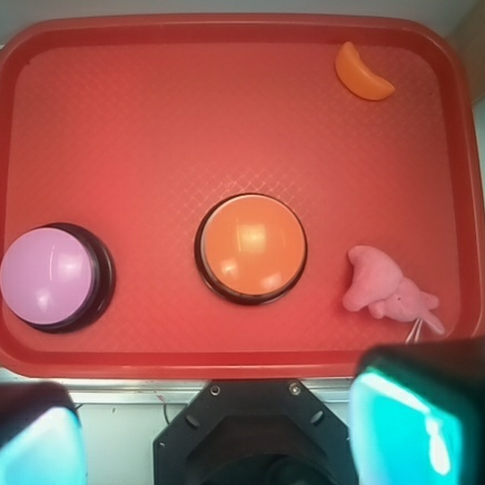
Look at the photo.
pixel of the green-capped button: Not visible.
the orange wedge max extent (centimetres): 5.5
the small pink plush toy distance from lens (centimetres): 28.1
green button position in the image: Green button not found.
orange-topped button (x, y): column 251, row 247
